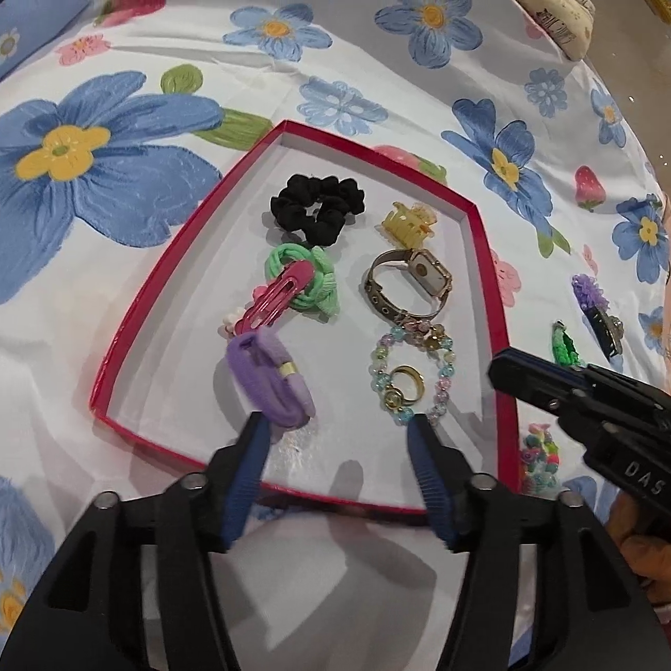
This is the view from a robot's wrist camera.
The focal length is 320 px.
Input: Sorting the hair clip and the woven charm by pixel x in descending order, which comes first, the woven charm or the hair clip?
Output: the woven charm
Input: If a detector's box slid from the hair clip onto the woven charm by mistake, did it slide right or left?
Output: right
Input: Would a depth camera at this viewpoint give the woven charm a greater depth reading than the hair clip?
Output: yes
